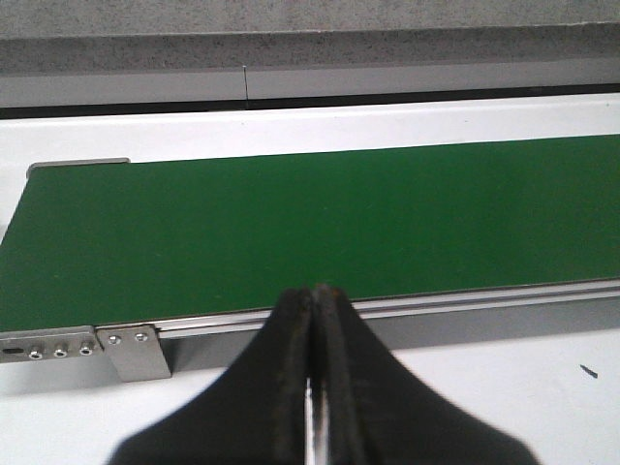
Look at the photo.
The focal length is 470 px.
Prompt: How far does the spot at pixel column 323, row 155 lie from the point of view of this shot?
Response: Roughly 40.3 centimetres.

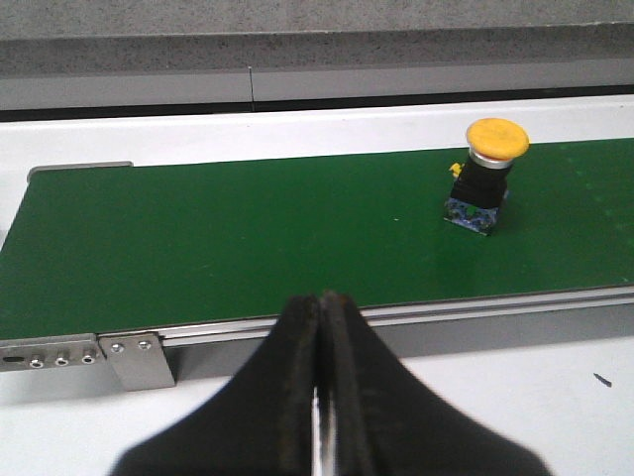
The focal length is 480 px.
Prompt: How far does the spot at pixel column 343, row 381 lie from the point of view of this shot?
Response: Roughly 8.2 centimetres.

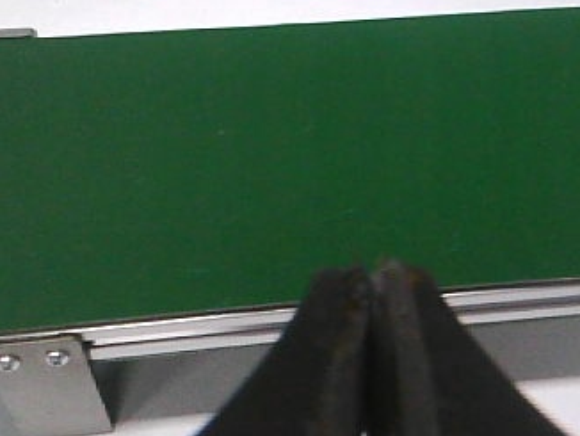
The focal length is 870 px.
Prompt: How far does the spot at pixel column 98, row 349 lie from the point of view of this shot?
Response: Roughly 31.2 centimetres.

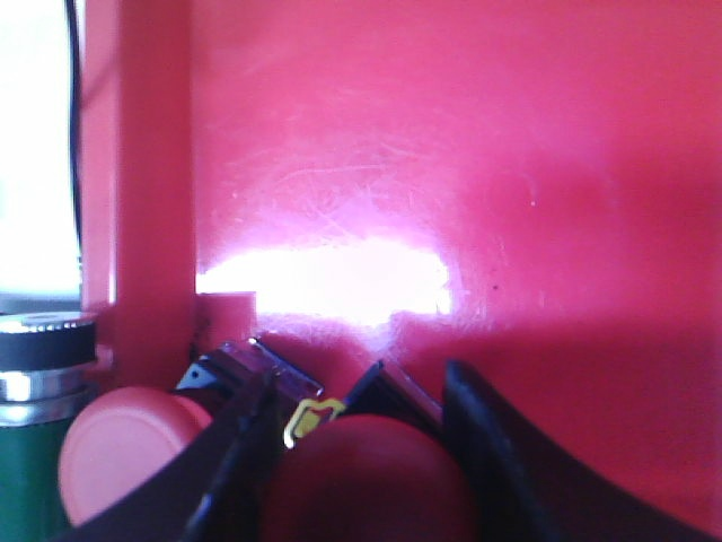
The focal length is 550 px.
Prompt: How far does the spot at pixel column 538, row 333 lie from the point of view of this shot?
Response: Roughly 17.9 centimetres.

